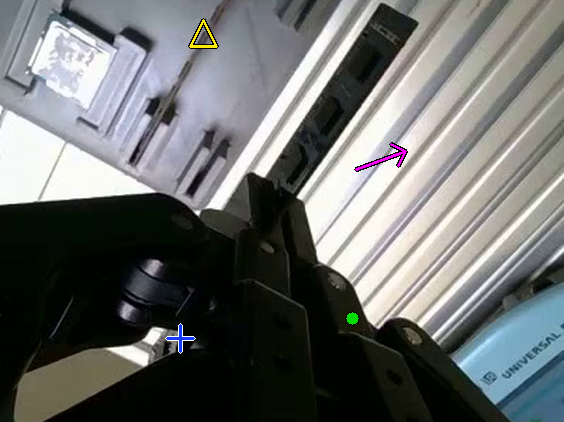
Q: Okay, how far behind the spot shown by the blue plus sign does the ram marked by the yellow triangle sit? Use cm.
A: 18.8 centimeters
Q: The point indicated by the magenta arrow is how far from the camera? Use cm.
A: 33.5 centimeters
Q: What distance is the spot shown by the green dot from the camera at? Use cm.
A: 11.2 centimeters
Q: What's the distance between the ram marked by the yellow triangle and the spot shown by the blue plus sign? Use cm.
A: 22.3 centimeters
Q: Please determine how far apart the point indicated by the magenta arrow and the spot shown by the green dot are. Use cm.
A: 23.8 centimeters
